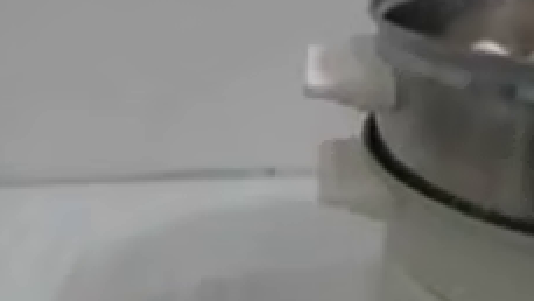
[request] teleop here, will the white handle at 348,75 fit between the pads at 2 centimetres open? Write 1 for yes and 0 for no.
[reply] 0
[request] what depth is the white handle at 348,75 at
Tell me briefly.
[reply] 38 centimetres, roughly.
